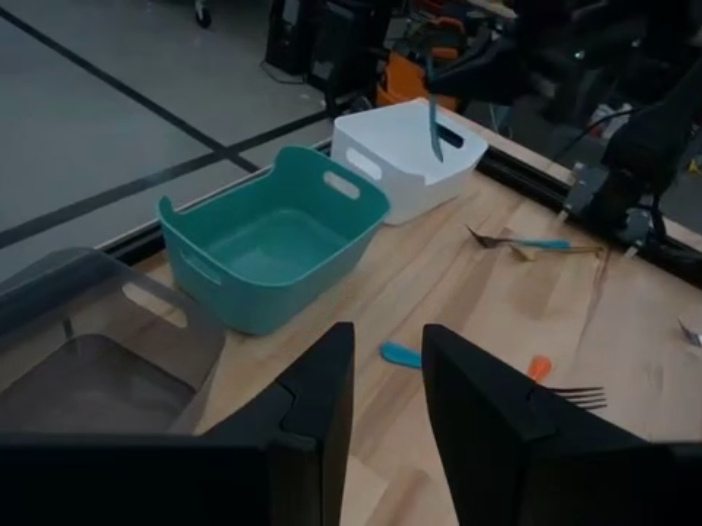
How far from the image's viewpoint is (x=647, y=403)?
18.66 inches

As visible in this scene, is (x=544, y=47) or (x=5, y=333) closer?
(x=5, y=333)

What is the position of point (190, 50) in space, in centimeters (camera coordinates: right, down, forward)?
(-104.2, -138.4, 308.0)

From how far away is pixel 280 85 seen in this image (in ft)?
9.779

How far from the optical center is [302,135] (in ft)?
8.443

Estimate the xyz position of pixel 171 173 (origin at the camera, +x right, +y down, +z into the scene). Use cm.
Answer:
(-76.0, -38.1, 201.1)

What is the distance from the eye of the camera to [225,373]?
0.379m

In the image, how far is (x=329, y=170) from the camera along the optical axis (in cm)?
51.3

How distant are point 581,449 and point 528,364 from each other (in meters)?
0.452

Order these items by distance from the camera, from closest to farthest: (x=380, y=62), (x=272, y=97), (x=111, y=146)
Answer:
(x=111, y=146) < (x=272, y=97) < (x=380, y=62)

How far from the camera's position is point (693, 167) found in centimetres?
360.4

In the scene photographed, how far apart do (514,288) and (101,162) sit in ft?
6.212

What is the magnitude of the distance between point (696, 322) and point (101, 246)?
700mm

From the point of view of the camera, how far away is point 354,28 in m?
2.889

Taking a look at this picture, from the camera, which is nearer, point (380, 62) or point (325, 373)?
point (325, 373)

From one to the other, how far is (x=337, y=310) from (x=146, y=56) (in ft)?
9.697

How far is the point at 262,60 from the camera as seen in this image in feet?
10.561

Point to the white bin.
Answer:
(410,158)
